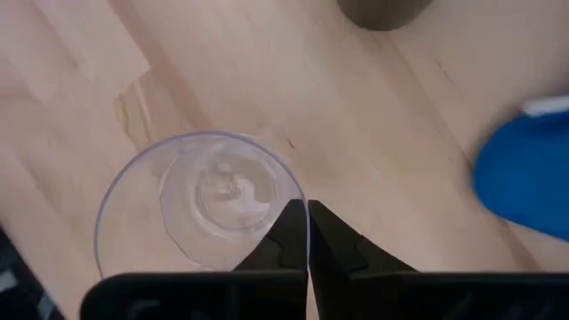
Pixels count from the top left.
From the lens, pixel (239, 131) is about 0.192 m away.
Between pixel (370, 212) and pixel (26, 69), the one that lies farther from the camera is pixel (26, 69).
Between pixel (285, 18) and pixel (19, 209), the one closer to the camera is pixel (285, 18).
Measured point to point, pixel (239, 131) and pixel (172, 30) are 0.080 m apart.
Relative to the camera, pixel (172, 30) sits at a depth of 0.191 m.
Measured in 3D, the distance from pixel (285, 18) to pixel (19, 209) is 0.259 m.
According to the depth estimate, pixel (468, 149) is 0.172 m from the camera.
